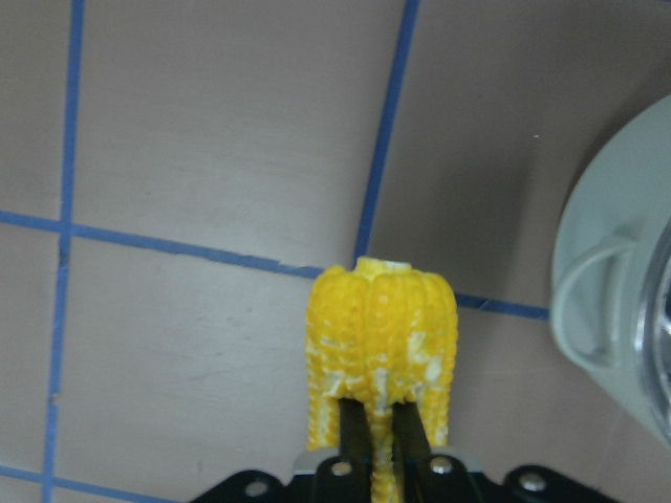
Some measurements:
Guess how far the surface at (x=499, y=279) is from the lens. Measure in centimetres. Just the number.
38.0
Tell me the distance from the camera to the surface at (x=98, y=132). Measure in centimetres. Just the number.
37.2
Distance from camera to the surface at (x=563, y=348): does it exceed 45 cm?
No
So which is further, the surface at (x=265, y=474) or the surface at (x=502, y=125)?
surface at (x=502, y=125)
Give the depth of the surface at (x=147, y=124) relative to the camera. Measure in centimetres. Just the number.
36.9
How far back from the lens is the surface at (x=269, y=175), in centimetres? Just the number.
37.2
